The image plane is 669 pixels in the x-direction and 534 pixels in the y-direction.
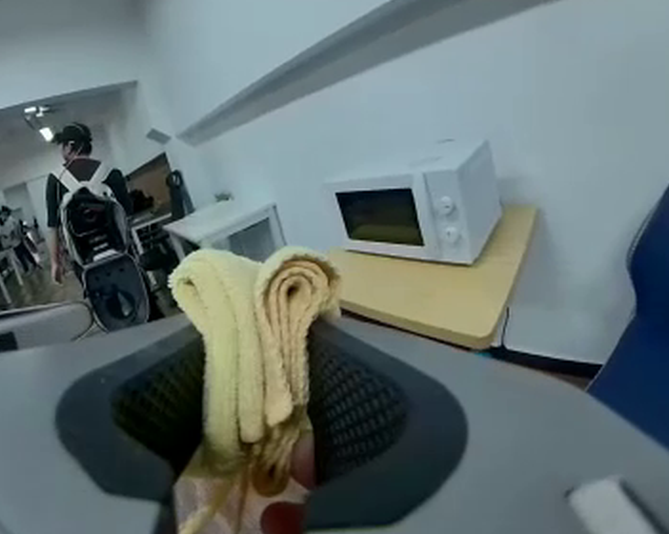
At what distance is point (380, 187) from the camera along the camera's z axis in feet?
2.590

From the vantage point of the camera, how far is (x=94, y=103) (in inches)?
124.86

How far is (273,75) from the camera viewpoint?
1.224 metres

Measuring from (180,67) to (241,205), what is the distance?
1226 mm

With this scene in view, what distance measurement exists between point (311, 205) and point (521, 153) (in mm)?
1120

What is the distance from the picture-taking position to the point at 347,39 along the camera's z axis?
0.977 m

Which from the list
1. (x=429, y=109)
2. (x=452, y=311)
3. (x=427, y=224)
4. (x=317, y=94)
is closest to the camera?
(x=452, y=311)

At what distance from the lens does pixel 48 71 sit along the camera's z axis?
1310 millimetres

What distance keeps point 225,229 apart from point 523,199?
1.525m

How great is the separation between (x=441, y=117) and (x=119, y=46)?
9.447 feet

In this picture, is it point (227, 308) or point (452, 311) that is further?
point (452, 311)

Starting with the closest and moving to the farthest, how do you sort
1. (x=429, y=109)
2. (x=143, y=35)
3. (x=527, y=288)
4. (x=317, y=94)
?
(x=429, y=109) → (x=527, y=288) → (x=317, y=94) → (x=143, y=35)

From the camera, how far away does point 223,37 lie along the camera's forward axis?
3.947 feet

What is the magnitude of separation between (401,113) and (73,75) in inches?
109.71

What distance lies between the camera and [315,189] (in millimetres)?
1598

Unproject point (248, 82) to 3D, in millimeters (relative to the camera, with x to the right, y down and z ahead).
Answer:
(-440, -981, 1283)

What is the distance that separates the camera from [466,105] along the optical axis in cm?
89.1

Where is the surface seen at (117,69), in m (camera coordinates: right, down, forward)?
(-1.977, -1.724, 1.716)

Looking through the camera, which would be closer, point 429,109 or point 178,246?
point 429,109

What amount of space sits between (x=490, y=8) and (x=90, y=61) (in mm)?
3029

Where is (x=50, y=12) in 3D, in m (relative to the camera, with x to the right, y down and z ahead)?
(-2.521, -2.134, 1.078)

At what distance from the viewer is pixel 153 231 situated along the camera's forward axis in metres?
2.797

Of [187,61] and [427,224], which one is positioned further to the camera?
[187,61]
